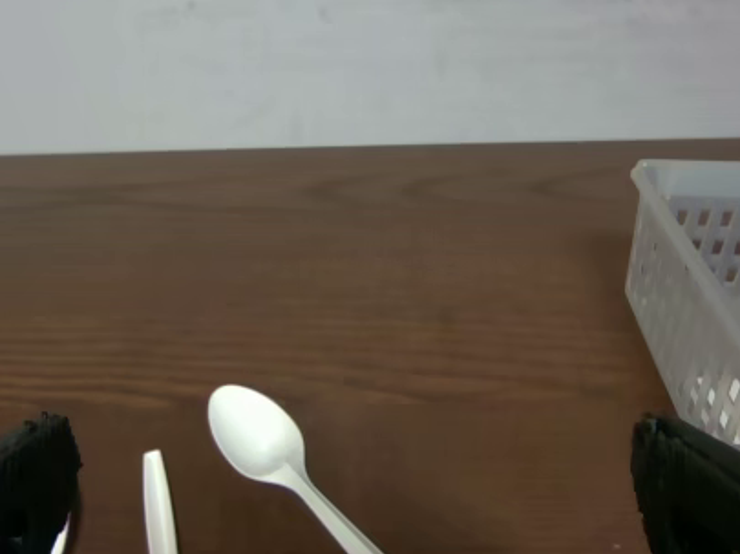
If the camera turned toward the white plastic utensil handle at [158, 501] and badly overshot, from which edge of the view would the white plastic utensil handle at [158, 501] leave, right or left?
right

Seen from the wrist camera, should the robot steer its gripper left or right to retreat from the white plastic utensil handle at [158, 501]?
right

